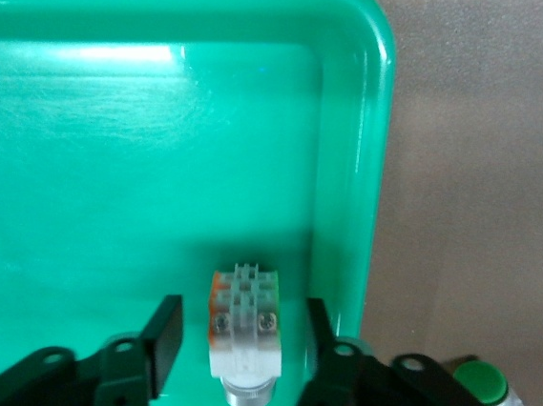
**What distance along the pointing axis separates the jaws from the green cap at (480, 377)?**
2.3 cm

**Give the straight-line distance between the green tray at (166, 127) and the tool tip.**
9.5 cm

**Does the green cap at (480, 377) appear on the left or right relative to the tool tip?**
right

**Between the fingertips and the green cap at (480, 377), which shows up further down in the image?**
the green cap at (480, 377)

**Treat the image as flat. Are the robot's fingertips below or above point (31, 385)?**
above

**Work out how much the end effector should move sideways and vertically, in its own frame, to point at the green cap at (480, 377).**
right 12.1 cm and down 3.7 cm

